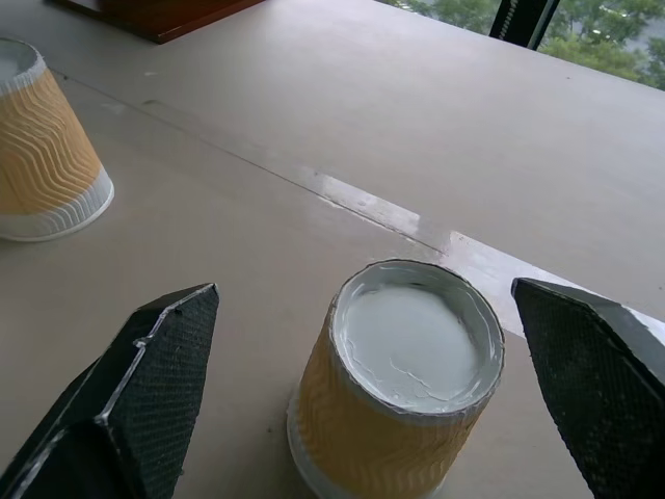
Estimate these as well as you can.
The range from the camera to the spot at pixel <459, 165> is 32 cm.
Between the spot at pixel <319, 77> and the spot at pixel <354, 35>, the greater distance from the camera belongs to the spot at pixel <354, 35>.
Along the camera's viewing axis, the spot at pixel <323, 93> is 38 cm out.
Measured from the camera, the spot at pixel <653, 181> is 33 cm away.
Relative to the camera, the spot at pixel <432, 330> sits at a depth of 12 cm.
In this image, the depth of the spot at pixel <150, 431> is roughly 7 cm.
The distance from the spot at pixel <319, 77> to the spot at pixel <150, 431> is 39 cm.
